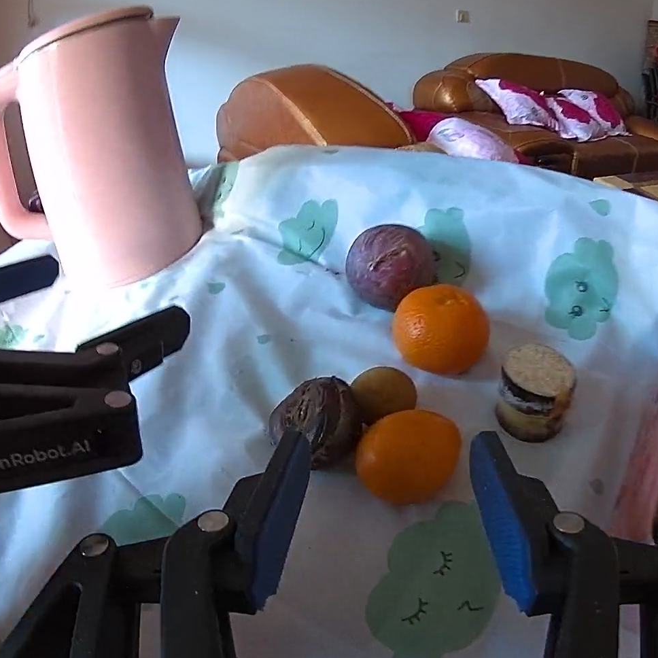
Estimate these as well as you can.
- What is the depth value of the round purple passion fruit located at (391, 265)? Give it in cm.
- In this image, the depth of the round purple passion fruit located at (391, 265) is roughly 21.7cm.
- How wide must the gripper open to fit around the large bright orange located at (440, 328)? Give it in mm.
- The large bright orange located at (440, 328) is approximately 47mm in width.
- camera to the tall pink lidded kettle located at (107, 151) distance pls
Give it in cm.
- Seen from the camera, the tall pink lidded kettle located at (107, 151) lies at a depth of 23.2cm.
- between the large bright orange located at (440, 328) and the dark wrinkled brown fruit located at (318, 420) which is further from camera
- Of the large bright orange located at (440, 328) and the dark wrinkled brown fruit located at (318, 420), the one farther from the camera is the large bright orange.
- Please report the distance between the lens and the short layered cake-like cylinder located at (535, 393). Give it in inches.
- The estimated depth of the short layered cake-like cylinder located at (535, 393) from the camera is 6.2in.
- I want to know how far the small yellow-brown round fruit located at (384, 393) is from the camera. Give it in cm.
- From where the picture was taken, the small yellow-brown round fruit located at (384, 393) is about 17.2cm away.
